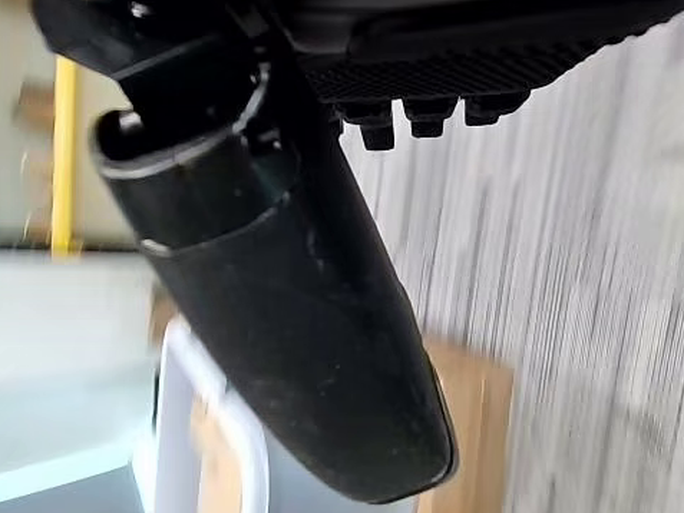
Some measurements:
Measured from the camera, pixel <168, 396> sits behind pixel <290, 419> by 74 centimetres.
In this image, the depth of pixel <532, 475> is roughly 71 centimetres.
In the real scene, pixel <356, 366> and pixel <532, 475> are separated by 78 centimetres, point to point.
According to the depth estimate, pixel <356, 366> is 8 centimetres from the camera.
